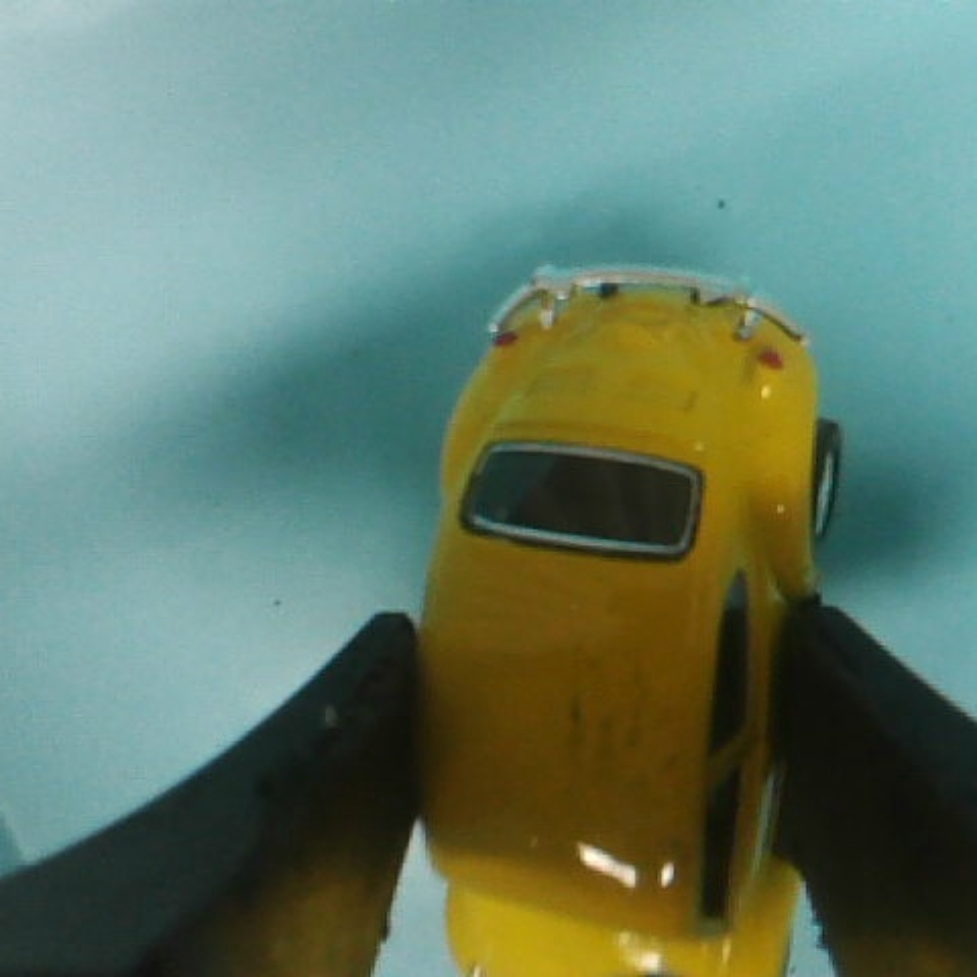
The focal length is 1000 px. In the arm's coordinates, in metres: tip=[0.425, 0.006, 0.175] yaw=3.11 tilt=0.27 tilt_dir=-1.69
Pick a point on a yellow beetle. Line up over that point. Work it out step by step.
Yellow beetle: pixel (640, 477)
Going straight down, the gripper lands at: (600, 733)
Offset right in the image ≈ 0.003 m
Offset up in the image ≈ 0.031 m
Image right, in the arm's axes = (cos(yaw), sin(yaw)) = (cos(3.11), sin(3.11)) = (-1.000, 0.032)
Image up, in the arm's axes = (-sin(yaw), cos(yaw)) = (-0.032, -1.000)
Move = offset right × image right + offset up × image up = 0.003 × (-1.000, 0.032) + 0.031 × (-0.032, -1.000) = (-0.004, -0.031) m
Goal = tip + move = (0.425, 0.006) + (-0.004, -0.031) = (0.421, -0.025) m
Distance to move = √((-0.004)² + (-0.031)²) = 0.031 m
Lined up already (within 0.02 m)? 0.031 ≥ 0.02, so no
